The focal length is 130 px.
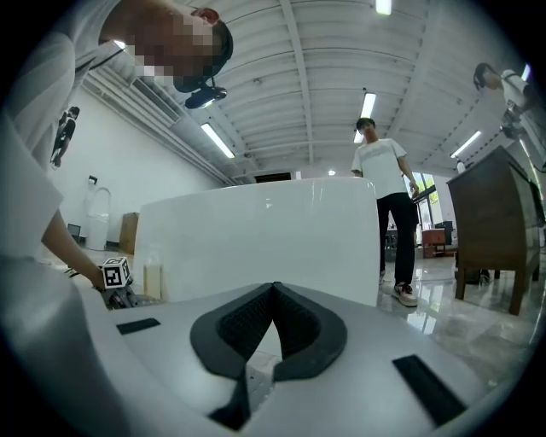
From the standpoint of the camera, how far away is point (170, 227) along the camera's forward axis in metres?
0.522

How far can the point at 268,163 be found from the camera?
3.864 metres

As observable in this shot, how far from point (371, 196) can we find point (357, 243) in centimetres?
14.3

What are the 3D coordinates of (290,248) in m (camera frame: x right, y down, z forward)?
(0.046, 0.086, 0.361)

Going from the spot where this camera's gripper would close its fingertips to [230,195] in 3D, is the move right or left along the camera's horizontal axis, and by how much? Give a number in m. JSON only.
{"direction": "left", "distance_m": 0.149}

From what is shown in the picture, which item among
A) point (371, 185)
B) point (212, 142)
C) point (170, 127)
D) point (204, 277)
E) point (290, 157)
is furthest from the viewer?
point (290, 157)

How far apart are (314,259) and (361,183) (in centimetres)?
26.1

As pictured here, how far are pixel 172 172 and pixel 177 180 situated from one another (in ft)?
0.751

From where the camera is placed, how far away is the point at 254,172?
401.3 centimetres

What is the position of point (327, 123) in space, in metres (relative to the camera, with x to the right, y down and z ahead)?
(1.132, -2.041, 2.283)

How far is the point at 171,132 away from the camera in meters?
2.080

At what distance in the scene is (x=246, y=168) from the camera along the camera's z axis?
4083 mm

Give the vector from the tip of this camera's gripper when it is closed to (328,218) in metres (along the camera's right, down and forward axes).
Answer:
(0.157, -0.052, 0.238)

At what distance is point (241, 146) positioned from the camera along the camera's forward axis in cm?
300.5

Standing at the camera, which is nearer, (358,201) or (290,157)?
(358,201)

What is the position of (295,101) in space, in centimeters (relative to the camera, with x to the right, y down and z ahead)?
(39.4, -216.6, 187.9)

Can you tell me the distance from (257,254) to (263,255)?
0.020 meters

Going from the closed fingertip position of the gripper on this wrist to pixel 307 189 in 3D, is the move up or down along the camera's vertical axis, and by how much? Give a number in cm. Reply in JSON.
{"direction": "up", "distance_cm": 13.9}

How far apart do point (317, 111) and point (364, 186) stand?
2.705 meters

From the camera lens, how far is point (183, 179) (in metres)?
3.045

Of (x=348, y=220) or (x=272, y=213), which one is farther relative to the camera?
(x=272, y=213)

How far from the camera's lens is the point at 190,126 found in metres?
2.332

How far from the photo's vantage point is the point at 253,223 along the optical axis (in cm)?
40.5

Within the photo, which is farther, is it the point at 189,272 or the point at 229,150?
the point at 229,150

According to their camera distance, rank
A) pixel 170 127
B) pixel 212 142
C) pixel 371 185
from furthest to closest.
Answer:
pixel 212 142
pixel 170 127
pixel 371 185

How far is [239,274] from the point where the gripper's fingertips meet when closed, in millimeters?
331

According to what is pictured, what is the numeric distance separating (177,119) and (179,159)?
1.188m
